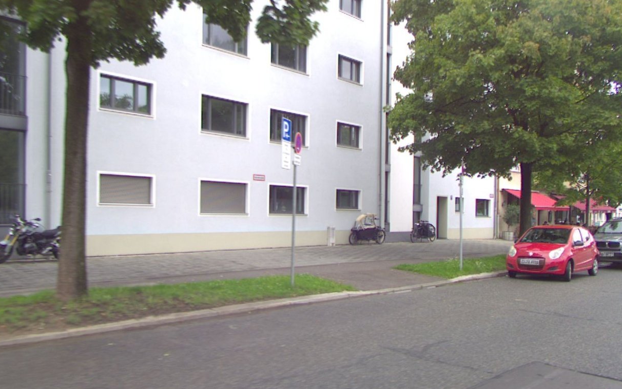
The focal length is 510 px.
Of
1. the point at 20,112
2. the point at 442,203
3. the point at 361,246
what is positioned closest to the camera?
the point at 20,112

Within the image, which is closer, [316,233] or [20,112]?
[20,112]

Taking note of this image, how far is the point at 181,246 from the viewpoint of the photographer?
16.6 meters

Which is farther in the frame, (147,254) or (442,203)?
(442,203)

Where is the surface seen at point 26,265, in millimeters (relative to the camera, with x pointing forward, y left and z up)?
(11270, 6596, -1579)

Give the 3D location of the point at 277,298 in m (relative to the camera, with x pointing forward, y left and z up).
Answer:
(9.25, 0.61, -1.83)

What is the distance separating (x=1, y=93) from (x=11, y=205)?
14.9ft

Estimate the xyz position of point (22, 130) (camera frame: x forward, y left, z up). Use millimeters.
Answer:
(13620, 7992, 1727)

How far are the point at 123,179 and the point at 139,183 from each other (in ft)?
1.85

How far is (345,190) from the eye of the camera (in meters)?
25.4

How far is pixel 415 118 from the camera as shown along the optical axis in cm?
1797

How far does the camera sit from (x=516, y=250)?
14791mm

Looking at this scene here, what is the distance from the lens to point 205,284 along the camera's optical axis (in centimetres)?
988

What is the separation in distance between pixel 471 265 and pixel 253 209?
802cm

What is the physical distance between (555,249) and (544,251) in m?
0.28

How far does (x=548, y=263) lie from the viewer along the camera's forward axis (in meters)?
13.9

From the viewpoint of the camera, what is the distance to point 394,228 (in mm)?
26410

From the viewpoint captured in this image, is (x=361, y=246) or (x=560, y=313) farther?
(x=361, y=246)

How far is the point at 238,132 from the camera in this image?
1876 centimetres

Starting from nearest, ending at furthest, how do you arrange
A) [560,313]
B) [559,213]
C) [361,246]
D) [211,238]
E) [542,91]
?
1. [560,313]
2. [542,91]
3. [211,238]
4. [361,246]
5. [559,213]

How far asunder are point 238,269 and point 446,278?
17.5ft

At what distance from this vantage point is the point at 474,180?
31.9m

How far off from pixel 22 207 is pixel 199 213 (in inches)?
220
